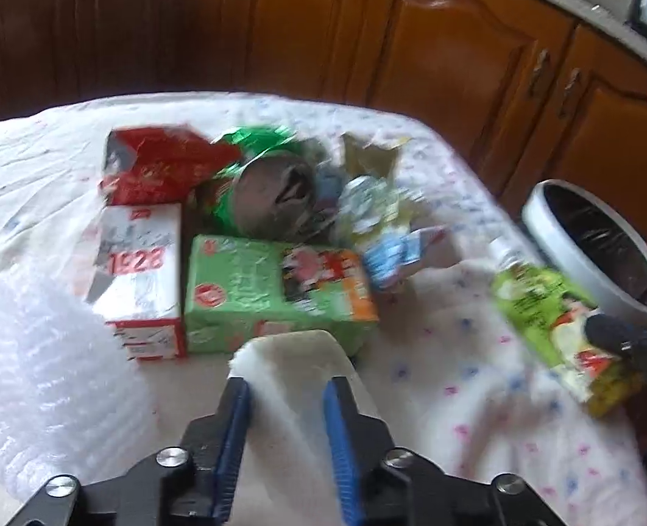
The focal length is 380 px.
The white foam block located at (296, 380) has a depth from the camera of 11.4 centimetres.
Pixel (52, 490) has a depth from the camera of 5.3 centimetres.
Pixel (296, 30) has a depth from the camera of 87.1 centimetres.
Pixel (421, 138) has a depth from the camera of 40.0 centimetres.
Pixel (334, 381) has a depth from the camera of 11.2 centimetres.
